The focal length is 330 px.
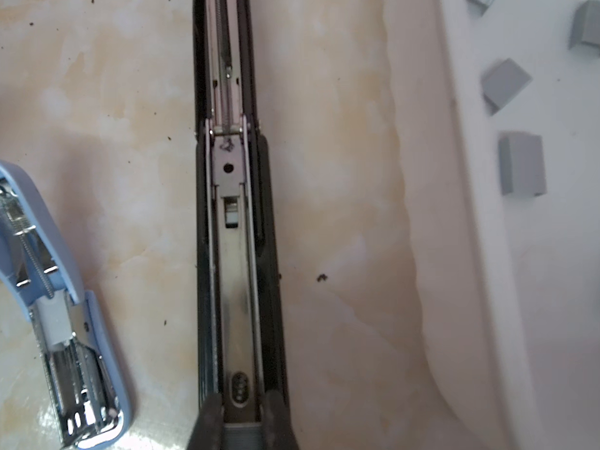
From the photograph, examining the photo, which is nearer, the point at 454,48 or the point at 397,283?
the point at 454,48

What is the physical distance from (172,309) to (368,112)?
11.9cm

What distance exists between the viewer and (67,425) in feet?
0.356

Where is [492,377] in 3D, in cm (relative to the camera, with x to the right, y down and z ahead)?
(3.9, 3.0, 7.8)

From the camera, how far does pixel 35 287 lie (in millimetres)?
111

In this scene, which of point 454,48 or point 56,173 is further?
point 56,173

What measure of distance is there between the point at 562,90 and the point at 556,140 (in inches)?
0.83

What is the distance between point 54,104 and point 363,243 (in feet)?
0.519

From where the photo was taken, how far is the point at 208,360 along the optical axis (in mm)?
101

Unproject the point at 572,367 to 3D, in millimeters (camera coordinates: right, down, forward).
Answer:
(99, 50, 143)

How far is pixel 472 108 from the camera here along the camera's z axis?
0.084 m

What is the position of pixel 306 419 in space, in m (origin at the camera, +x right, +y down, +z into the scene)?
(0.001, 0.072, 0.132)

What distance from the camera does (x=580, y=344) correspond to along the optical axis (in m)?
0.145

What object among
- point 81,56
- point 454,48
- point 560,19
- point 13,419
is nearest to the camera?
point 454,48

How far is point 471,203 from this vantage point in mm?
82

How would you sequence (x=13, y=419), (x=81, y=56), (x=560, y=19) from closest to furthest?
(x=13, y=419), (x=81, y=56), (x=560, y=19)

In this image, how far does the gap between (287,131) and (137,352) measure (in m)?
0.112

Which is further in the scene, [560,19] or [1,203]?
[560,19]

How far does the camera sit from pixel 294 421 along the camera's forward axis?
13.1cm

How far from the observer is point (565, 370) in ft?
0.468

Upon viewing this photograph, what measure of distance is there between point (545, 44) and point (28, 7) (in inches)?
9.69

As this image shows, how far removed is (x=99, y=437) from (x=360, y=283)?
0.118 meters

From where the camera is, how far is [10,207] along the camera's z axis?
104mm
